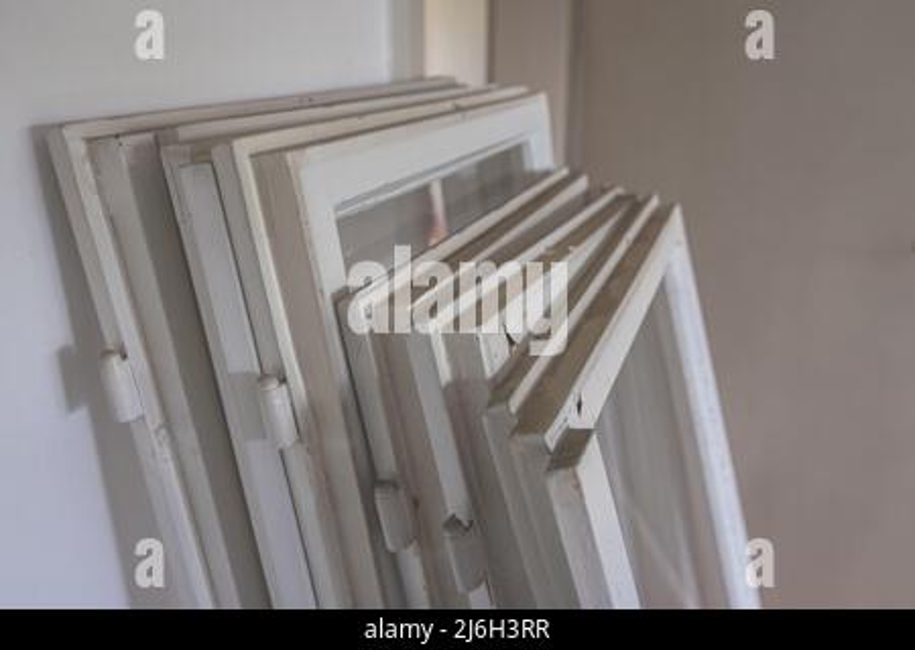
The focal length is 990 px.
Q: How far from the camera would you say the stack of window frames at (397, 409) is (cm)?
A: The stack of window frames at (397, 409) sits about 120.3 centimetres away.
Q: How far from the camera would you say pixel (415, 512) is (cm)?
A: Pixel (415, 512) sits about 122.7 centimetres away.
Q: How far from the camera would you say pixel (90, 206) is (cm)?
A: Pixel (90, 206) sits about 109.7 centimetres away.
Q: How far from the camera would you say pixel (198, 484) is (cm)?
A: Pixel (198, 484) sits about 121.4 centimetres away.
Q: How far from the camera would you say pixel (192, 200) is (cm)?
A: Pixel (192, 200) sits about 112.0 centimetres away.
